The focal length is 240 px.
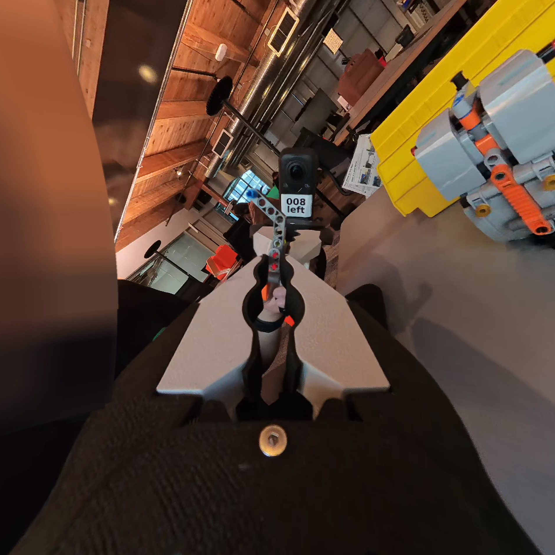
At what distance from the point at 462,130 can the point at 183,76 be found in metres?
5.712

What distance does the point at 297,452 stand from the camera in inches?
1.91

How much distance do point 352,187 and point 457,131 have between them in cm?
128.3

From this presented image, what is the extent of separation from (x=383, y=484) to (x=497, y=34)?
20.73 inches

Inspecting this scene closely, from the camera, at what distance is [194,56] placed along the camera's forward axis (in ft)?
13.468

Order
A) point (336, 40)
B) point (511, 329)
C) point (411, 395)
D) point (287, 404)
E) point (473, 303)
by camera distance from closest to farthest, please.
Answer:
point (411, 395), point (511, 329), point (473, 303), point (287, 404), point (336, 40)

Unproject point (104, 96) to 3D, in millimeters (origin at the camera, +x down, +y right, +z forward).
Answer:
(-1969, -1891, 2575)

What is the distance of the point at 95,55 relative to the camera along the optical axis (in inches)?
89.84

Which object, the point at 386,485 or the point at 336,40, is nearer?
the point at 386,485

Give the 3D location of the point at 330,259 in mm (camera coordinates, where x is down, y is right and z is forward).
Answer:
(-194, 578, 2532)

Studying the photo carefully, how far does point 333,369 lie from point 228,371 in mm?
31

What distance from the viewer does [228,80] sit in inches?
91.30

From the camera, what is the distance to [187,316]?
89 mm

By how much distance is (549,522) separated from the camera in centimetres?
9.9

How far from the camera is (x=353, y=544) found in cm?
3.8

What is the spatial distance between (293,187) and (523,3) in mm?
368

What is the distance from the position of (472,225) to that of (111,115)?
372.4cm

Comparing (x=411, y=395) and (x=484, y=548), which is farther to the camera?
(x=411, y=395)

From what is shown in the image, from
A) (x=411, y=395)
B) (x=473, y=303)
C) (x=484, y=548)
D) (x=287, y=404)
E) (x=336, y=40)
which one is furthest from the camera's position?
(x=336, y=40)

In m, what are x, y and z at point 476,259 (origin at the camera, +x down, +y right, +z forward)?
(-0.016, 0.177, 0.209)

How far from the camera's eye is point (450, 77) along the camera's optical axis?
34.9 cm

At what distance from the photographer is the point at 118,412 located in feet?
0.194

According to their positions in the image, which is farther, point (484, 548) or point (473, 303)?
point (473, 303)
